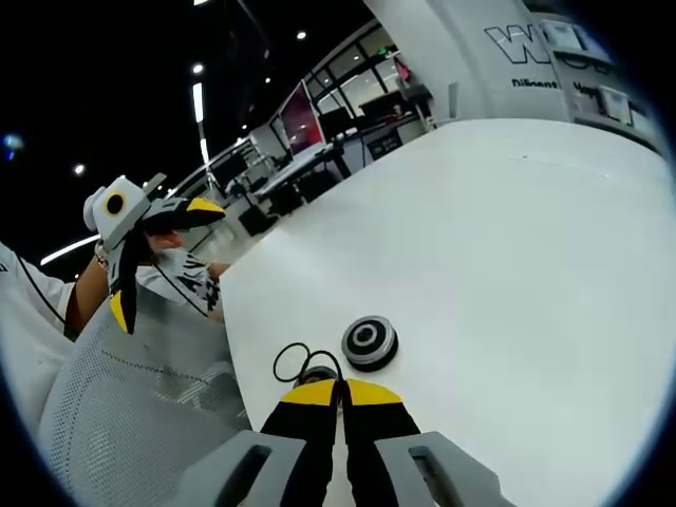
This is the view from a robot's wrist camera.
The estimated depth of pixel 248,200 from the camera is 315.8 cm.
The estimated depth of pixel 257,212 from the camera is 317.8 cm.
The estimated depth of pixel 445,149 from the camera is 47.2 cm.
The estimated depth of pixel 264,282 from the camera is 35.3 cm.
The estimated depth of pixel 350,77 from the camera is 254.1 cm.
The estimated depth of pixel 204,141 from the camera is 313.2 cm.
